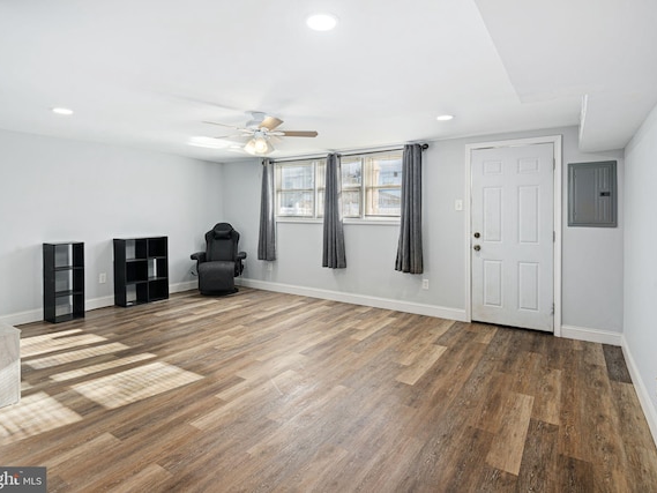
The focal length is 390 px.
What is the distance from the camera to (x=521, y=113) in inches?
140

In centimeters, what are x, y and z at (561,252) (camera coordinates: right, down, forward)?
(246, 6, 402)

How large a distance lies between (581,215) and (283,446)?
3626mm

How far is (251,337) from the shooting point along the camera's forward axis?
4087 mm

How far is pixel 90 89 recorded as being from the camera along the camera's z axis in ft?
9.94

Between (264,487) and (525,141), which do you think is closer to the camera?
(264,487)

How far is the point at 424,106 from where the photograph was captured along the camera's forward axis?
338cm

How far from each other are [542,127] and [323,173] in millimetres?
3056

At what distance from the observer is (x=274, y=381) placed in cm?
300

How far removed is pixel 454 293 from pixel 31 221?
17.2ft

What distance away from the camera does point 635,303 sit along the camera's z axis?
304cm

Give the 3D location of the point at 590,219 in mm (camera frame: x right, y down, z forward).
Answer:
(2655, -268, 3850)

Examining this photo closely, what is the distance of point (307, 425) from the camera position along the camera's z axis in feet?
7.79

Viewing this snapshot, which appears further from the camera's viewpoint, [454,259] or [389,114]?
[454,259]

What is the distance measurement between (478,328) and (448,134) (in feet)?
7.48

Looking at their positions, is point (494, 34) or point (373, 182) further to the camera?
point (373, 182)

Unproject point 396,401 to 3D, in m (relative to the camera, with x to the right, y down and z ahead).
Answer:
(0.48, 1.08, 2.67)

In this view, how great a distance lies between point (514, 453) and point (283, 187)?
523cm

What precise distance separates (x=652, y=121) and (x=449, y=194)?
2453mm

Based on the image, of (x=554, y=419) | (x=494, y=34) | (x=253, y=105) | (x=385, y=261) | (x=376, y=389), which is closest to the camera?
(x=494, y=34)

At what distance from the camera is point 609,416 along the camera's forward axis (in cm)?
244

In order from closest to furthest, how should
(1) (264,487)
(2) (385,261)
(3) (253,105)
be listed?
(1) (264,487) < (3) (253,105) < (2) (385,261)

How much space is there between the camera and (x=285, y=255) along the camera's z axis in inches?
253
